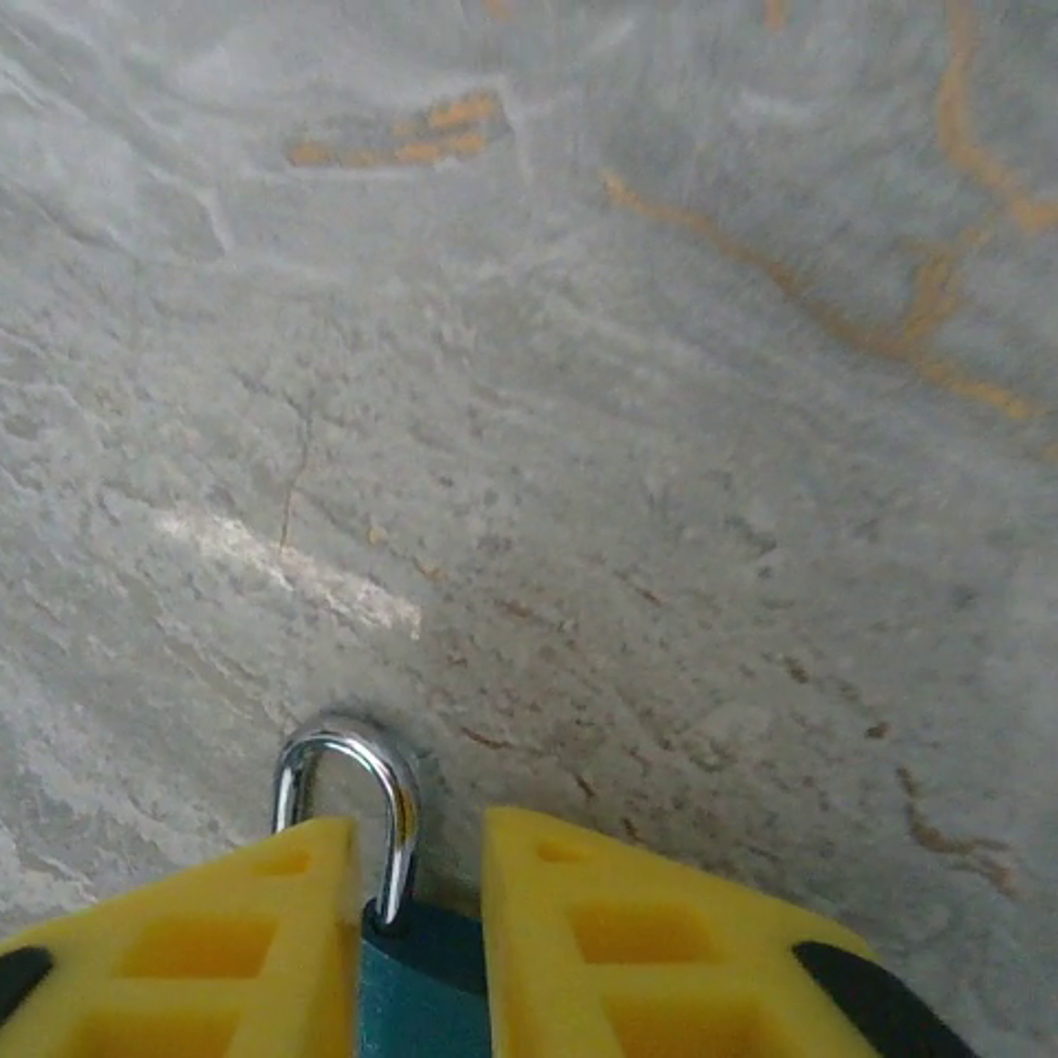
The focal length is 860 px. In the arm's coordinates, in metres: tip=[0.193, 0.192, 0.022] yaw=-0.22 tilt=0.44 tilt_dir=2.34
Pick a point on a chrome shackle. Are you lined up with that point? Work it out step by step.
Chrome shackle: pixel (404, 821)
Spot straight below the gripper: (455, 806)
Gap right in the picture ~ -0.006 m
Gap up in the picture ~ -0.001 m
Picture right, in the arm's axes = (cos(yaw), sin(yaw)) = (cos(-0.22), sin(-0.22)) = (0.976, -0.218)
Picture up, in the arm's axes = (-sin(yaw), cos(yaw)) = (0.218, 0.976)
Move = gap right * picture right + gap up * picture up = -0.006 * (0.976, -0.218) + (-0.001) * (0.218, 0.976) = (-0.006, 0.000) m
Goal = tip + move = (0.193, 0.192) + (-0.006, 0.000) = (0.187, 0.192) m
Length of the move = sqrt((-0.006)**2 + 0.000**2) = 0.006 m
Lined up (within 0.02 m)? 0.006 < 0.02, so yes
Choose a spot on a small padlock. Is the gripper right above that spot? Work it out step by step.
Small padlock: pixel (415, 973)
Spot straight below the gripper: (455, 806)
Gap right in the picture ~ -0.002 m
Gap up in the picture ~ -0.017 m
Picture right, in the arm's axes = (cos(yaw), sin(yaw)) = (cos(-0.22), sin(-0.22)) = (0.976, -0.218)
Picture up, in the arm's axes = (-sin(yaw), cos(yaw)) = (0.218, 0.976)
Move = gap right * picture right + gap up * picture up = -0.002 * (0.976, -0.218) + (-0.017) * (0.218, 0.976) = (-0.006, -0.016) m
Goal = tip + move = (0.193, 0.192) + (-0.006, -0.016) = (0.187, 0.176) m
Length of the move = sqrt((-0.006)**2 + (-0.016)**2) = 0.017 m
Lined up (within 0.02 m)? 0.017 < 0.02, so yes
